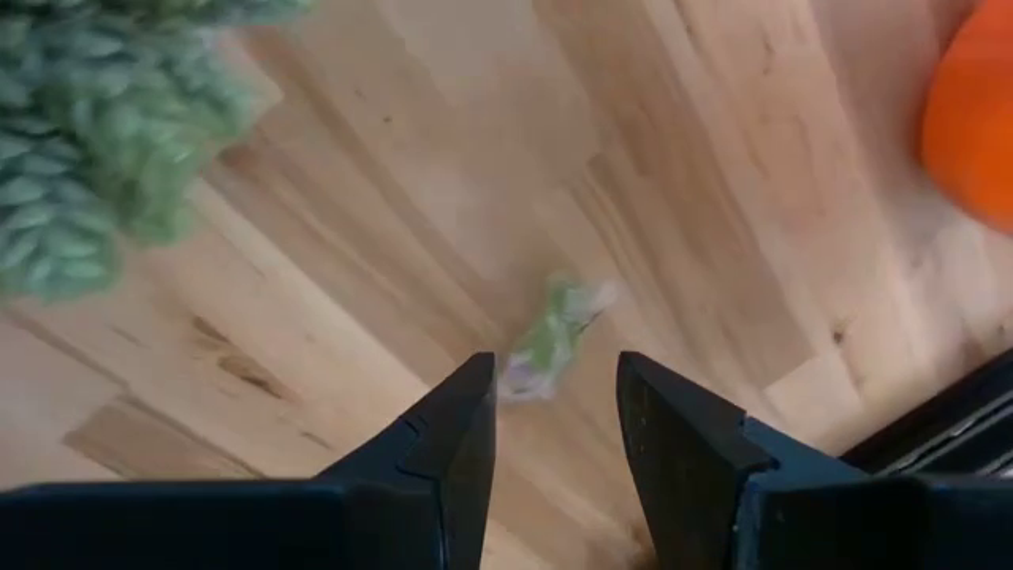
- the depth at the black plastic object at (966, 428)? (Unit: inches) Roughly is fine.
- It's roughly 12in from the lens.
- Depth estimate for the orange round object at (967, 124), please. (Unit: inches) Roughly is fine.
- It's 8in away.
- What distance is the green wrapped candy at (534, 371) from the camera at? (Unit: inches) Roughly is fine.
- Estimated at 10in.
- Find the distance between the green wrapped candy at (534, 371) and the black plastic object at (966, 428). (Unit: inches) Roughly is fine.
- Roughly 11in.
